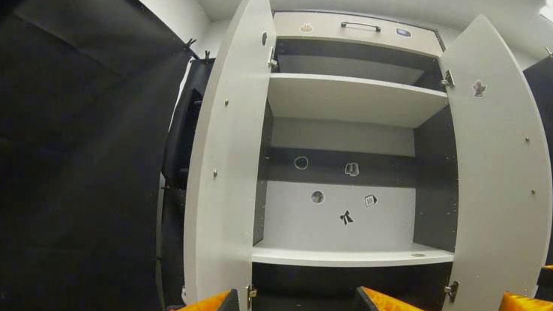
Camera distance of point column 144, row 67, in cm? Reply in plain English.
From the lens, point column 144, row 67 is about 86.8 centimetres away.
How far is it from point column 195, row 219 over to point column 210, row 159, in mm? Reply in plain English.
Taking depth into account, point column 195, row 219 and point column 210, row 159 are 74 millimetres apart.
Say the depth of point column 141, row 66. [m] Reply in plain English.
Point column 141, row 66 lies at roughly 0.848 metres from the camera.
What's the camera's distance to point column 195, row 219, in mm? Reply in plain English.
The camera sees point column 195, row 219 at a depth of 206 millimetres.
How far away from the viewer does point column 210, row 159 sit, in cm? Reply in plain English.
From where the picture was taken, point column 210, row 159 is about 24.7 centimetres away.
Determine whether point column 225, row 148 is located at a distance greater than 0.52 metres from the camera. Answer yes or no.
No.
